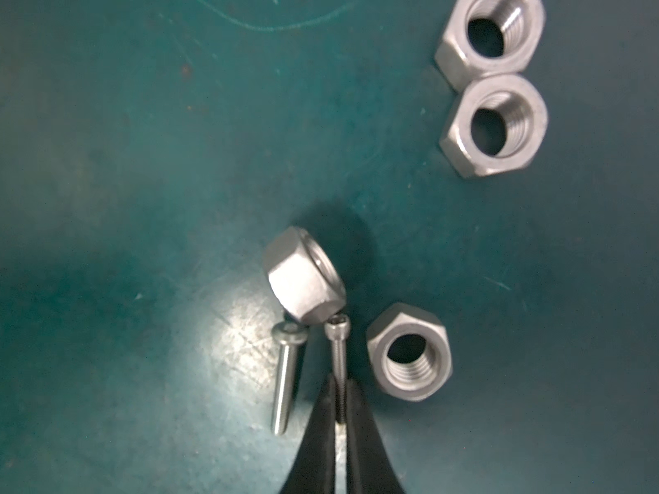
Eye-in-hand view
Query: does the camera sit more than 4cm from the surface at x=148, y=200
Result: Yes
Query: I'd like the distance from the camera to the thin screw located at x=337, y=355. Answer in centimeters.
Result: 9.0cm
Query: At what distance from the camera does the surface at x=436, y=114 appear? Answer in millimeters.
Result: 85mm
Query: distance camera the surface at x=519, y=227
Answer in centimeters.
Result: 8.8cm
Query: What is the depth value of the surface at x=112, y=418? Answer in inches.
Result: 4.2in
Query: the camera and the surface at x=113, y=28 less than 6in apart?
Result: Yes
